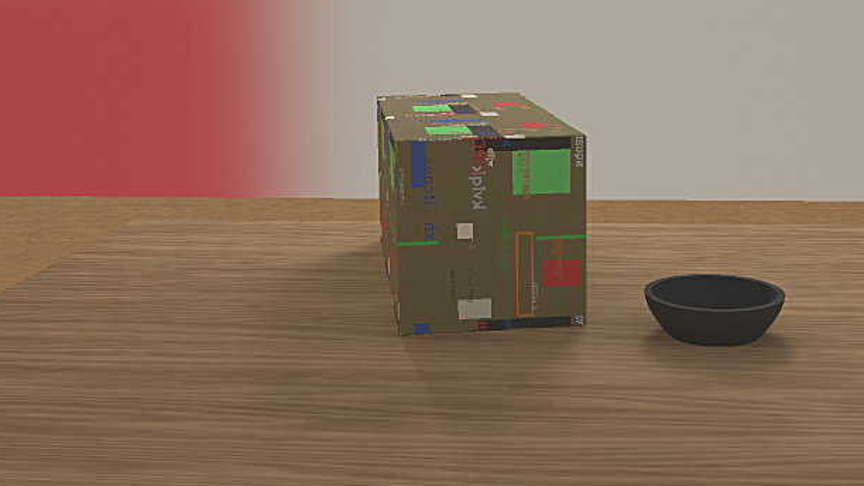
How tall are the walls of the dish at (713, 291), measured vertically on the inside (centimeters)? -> 1.8 cm.
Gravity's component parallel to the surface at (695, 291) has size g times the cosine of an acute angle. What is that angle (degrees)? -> 26 deg.
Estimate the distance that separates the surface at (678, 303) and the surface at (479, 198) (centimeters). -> 13.5 cm.
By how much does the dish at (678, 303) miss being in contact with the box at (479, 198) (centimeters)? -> 3.3 cm.
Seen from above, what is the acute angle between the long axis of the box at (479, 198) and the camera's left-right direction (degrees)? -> 85 deg.
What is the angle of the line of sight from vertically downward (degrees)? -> 77 deg.
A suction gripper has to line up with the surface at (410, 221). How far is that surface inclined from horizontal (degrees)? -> 90 deg.
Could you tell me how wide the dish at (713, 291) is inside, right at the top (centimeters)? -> 7.1 cm.
